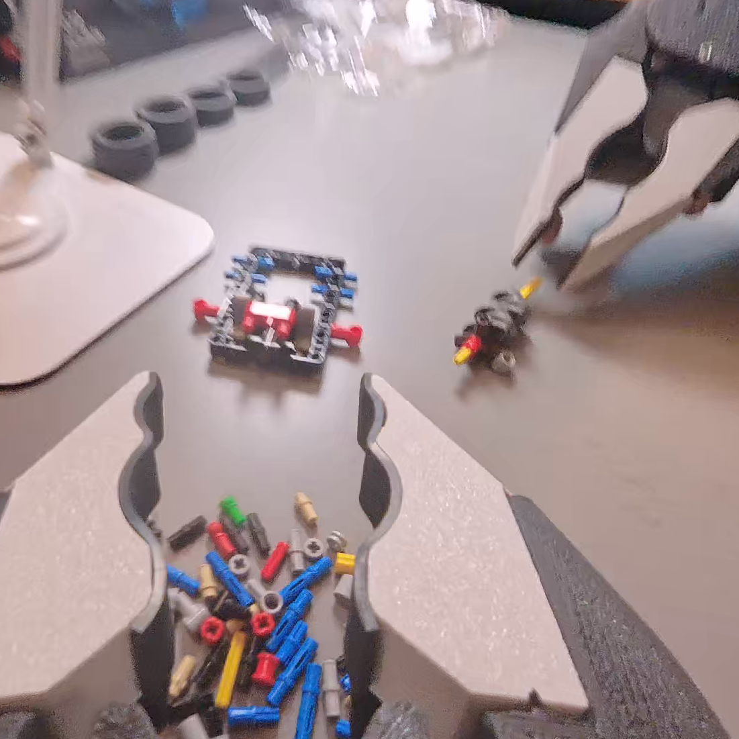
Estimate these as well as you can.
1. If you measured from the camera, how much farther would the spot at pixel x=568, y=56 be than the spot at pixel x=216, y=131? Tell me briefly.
About 194 millimetres.
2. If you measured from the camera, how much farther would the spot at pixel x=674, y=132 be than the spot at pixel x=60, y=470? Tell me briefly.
About 215 millimetres.
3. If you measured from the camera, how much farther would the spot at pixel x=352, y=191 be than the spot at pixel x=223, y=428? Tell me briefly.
About 157 millimetres.
